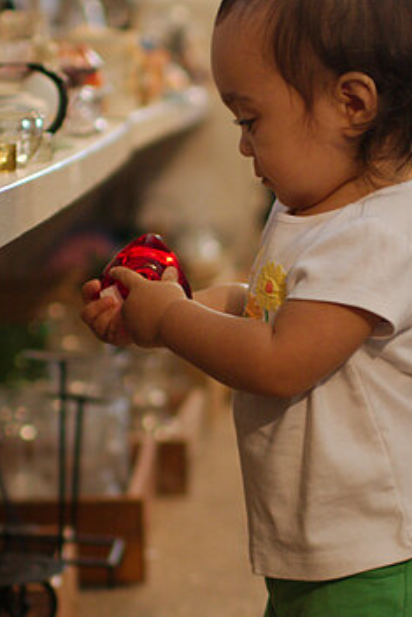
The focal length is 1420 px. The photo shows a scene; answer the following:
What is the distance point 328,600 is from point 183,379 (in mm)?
2403

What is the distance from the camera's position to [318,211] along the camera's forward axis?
1377 mm

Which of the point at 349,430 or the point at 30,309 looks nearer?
the point at 349,430

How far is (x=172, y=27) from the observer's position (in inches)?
194

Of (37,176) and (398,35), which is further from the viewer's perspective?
(37,176)

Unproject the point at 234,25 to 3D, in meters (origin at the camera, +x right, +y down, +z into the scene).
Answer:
(0.03, -0.26, 1.34)

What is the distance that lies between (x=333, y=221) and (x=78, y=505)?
135 cm

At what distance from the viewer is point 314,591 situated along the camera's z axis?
4.45 ft

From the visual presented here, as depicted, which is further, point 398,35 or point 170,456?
point 170,456

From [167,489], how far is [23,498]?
0.71 metres

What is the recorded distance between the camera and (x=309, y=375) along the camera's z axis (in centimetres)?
129

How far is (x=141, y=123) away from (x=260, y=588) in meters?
0.96

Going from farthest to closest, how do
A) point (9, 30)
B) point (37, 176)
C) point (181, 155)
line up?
point (181, 155)
point (9, 30)
point (37, 176)

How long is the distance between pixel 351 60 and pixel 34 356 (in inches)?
63.3

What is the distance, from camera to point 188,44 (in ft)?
16.1

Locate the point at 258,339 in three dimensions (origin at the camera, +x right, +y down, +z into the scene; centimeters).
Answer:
(5, 3, 130)

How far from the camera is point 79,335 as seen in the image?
3656 mm

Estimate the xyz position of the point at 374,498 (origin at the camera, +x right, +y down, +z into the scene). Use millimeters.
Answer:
(160, 181, 1337)

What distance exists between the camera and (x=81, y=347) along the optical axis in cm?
349

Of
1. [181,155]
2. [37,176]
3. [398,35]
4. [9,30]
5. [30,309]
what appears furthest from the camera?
[181,155]

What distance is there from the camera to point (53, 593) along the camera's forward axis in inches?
82.4

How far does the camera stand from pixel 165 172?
5258 mm

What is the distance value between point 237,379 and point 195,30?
4.20 meters
